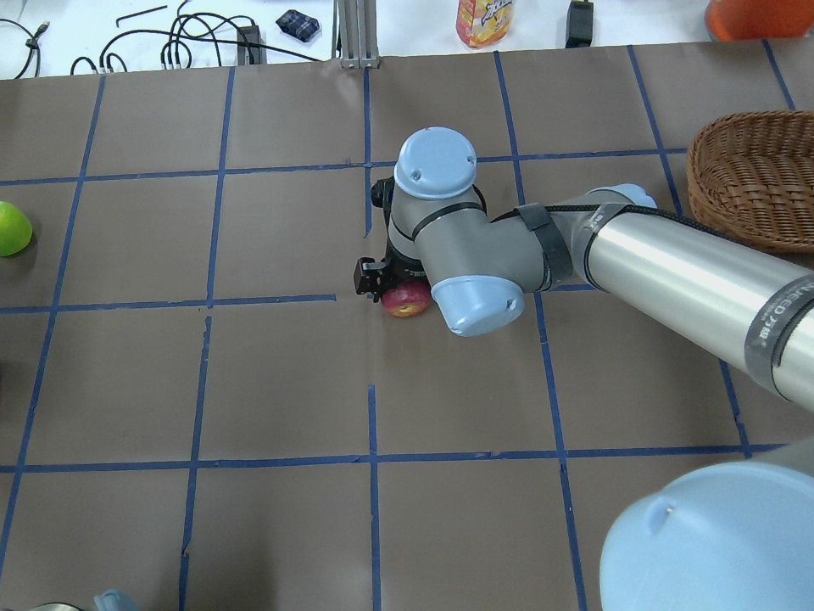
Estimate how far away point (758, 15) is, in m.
1.052
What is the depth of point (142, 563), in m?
0.746
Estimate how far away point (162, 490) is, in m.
0.782
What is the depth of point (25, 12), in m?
1.303
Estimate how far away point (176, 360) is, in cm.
86.2
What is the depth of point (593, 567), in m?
0.719
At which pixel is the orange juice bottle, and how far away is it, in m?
(478, 23), 1.162 m
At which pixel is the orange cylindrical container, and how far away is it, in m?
(727, 19), 1.105 m
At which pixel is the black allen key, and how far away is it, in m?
(155, 9), 1.285 m
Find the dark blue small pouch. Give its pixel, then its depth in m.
(301, 27), 1.208 m
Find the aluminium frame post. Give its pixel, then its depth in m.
(358, 19), 0.976 m
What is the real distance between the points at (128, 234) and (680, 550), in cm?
91.1
